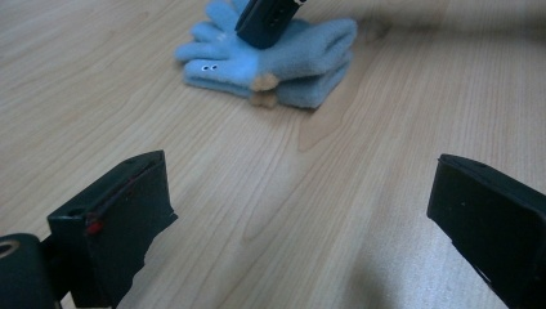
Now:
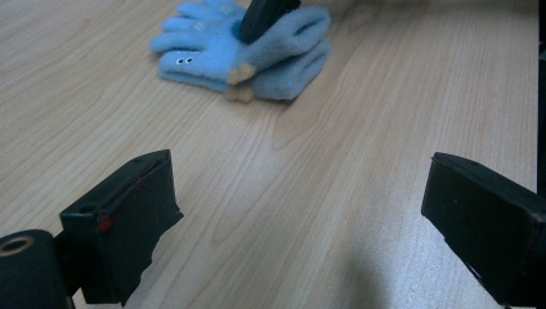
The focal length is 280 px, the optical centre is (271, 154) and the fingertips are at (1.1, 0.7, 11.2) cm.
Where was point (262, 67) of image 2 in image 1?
[287, 73]
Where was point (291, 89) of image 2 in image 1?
[316, 98]
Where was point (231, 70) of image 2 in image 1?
[255, 77]
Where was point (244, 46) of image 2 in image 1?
[268, 56]
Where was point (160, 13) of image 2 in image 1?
[183, 25]
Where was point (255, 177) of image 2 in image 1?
[283, 177]
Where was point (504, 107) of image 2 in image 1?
[526, 112]
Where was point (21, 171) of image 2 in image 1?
[51, 171]
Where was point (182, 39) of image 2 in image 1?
[205, 49]
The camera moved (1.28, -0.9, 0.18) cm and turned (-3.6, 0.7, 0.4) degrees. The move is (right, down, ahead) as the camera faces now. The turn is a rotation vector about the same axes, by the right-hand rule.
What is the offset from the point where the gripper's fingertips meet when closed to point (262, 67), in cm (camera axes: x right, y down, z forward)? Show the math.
Same point in image 1: (287, 73)
Lens distortion: small
With the camera's turn undone = (287, 73) rotated by (3.6, -0.7, -0.4) degrees = (283, 54)
Parallax in x = 283 - 262 = 21 px
Pixels from centre = 283 - 271 = 12 px
Depth = (focal length × move right - pixels from centre × move ahead) / parallax = (280 × 1.28 - 12 × 0.18) / 21 = (358.4 - 2.16) / 21 = 356.24 / 21 = 17.0 cm
Right of the camera = (x - centre x) × depth / focal length = (262 - 271) × 17.0 / 280 = -0.5 cm
Down from the camera = (y - centre y) × depth / focal length = (67 - 154) × 17.0 / 280 = -5.3 cm
From the fingertips = (right, down, depth) - fingertips = (-0.5, -5.3, 17.0) - (1.1, 0.7, 11.2) = (-1.6, -6.0, 5.8) cm
If I closed now, would that point be between the fingertips? no
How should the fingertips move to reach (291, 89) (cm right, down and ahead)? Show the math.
Same point in image 1: (316, 98)
Lens distortion: small
With the camera's turn undone = (316, 98) rotated by (3.6, -0.7, -0.4) degrees = (313, 79)
Parallax in x = 313 - 291 = 22 px
Pixels from centre = 313 - 271 = 42 px
Depth = (focal length × move right - pixels from centre × move ahead) / parallax = (280 × 1.28 - 42 × 0.18) / 22 = (358.4 - 7.56) / 22 = 350.84 / 22 = 15.9 cm
Right of the camera = (x - centre x) × depth / focal length = (291 - 271) × 15.9 / 280 = 1.1 cm
Down from the camera = (y - centre y) × depth / focal length = (89 - 154) × 15.9 / 280 = -3.7 cm
From the fingertips = (right, down, depth) - fingertips = (1.1, -3.7, 15.9) - (1.1, 0.7, 11.2) = (0.0, -4.4, 4.7) cm
If I closed now, would that point be between the fingertips? no
